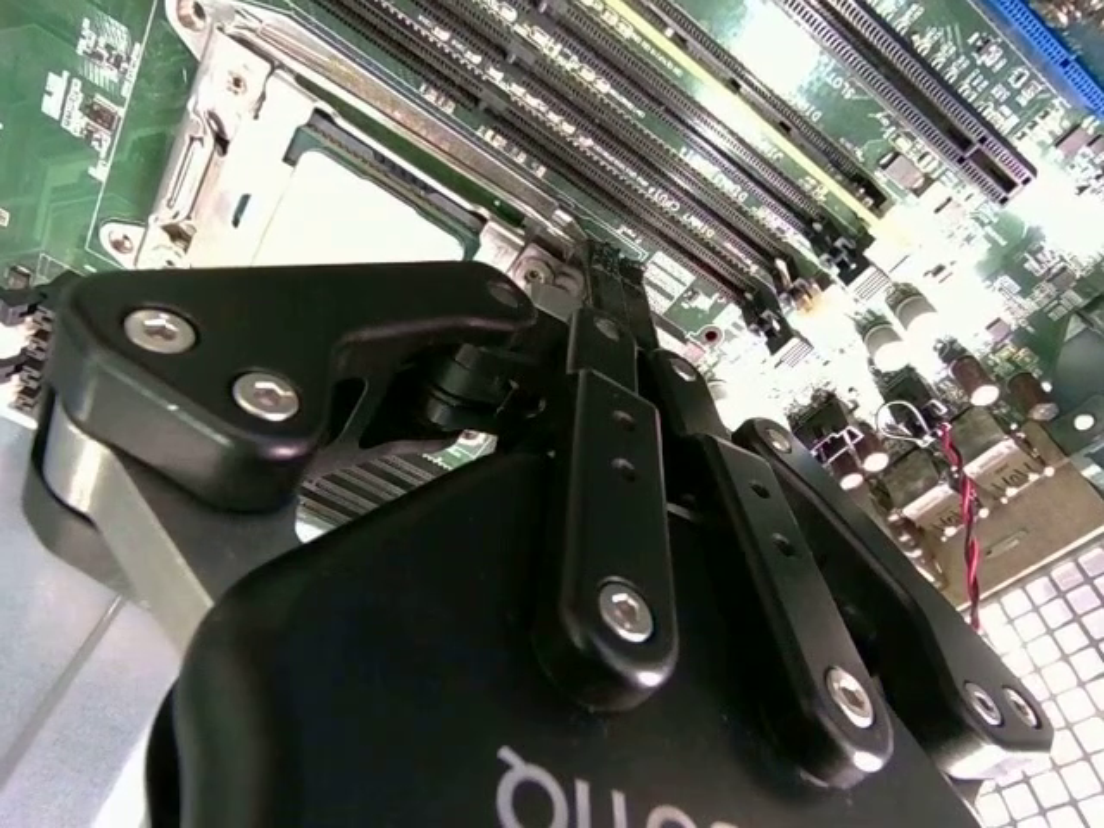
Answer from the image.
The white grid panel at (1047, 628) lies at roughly 15 centimetres from the camera.
